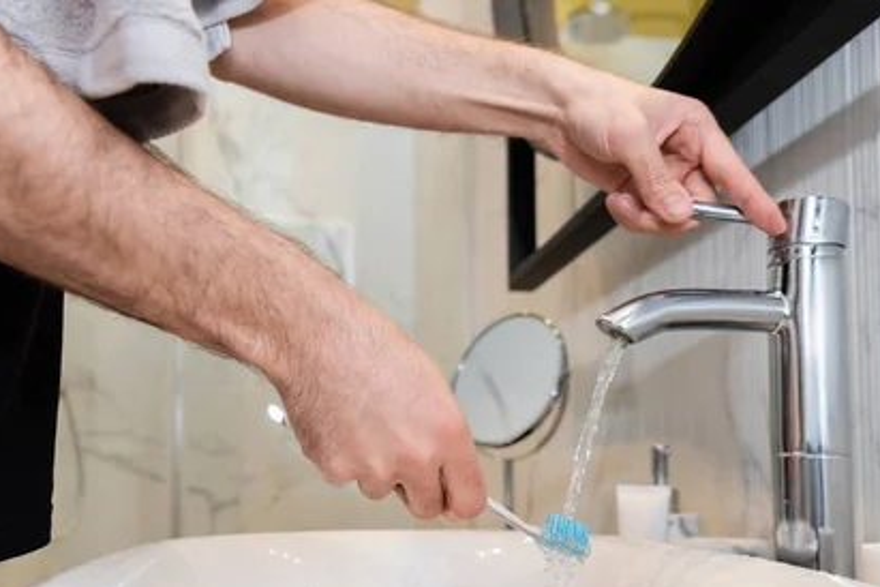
length (the toothbrush @ [551, 530]) - 18.8 centimeters.
the soap dispenser @ [662, 480] depth estimate - 98.0 centimeters.
